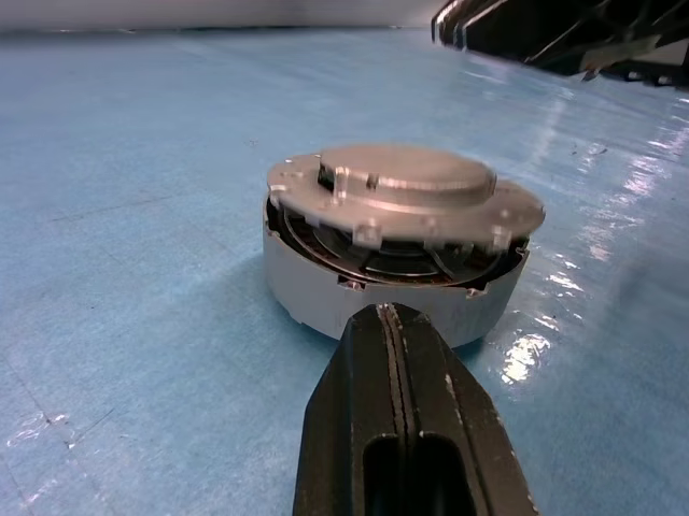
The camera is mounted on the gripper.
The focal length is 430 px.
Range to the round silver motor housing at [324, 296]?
0.115 m
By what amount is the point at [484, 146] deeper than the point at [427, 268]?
0.217 m
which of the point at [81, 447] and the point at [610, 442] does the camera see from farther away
the point at [610, 442]
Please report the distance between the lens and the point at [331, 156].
0.134 m
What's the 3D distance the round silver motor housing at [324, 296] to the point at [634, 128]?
0.484 m
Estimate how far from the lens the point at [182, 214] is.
0.197 m
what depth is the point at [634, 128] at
0.449 m
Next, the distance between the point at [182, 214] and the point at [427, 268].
0.130 m
